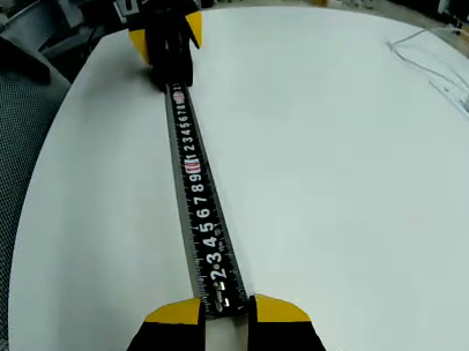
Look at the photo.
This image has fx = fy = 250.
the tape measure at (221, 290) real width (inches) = 1
